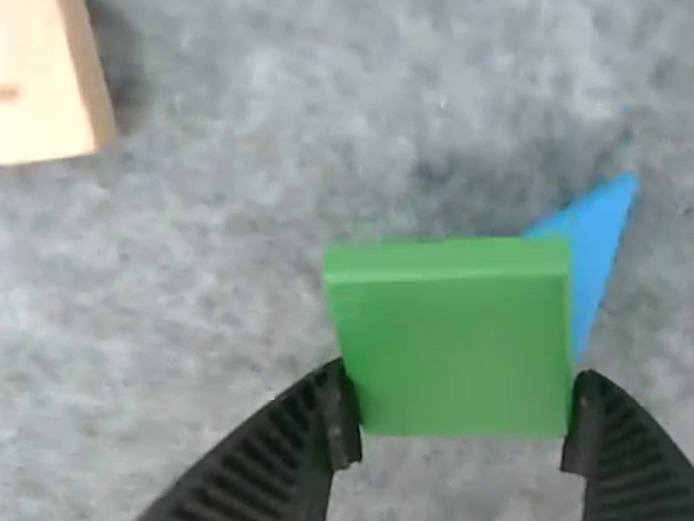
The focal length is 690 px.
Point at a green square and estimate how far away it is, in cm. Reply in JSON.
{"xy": [448, 331], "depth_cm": 10.9}
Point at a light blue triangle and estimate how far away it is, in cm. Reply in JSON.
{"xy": [593, 238], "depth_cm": 12.1}
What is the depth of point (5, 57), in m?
0.12
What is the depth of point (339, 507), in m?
0.15
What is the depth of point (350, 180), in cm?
12.8
